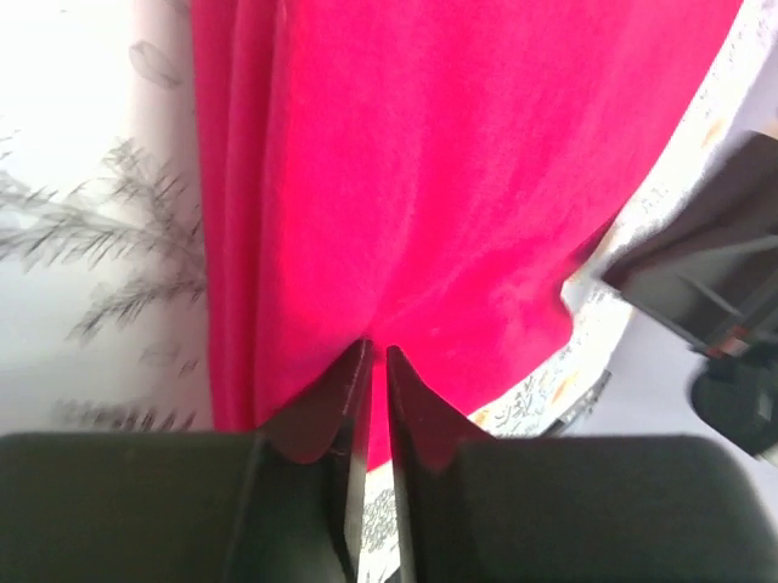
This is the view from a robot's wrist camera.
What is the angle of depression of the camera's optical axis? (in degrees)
32 degrees.
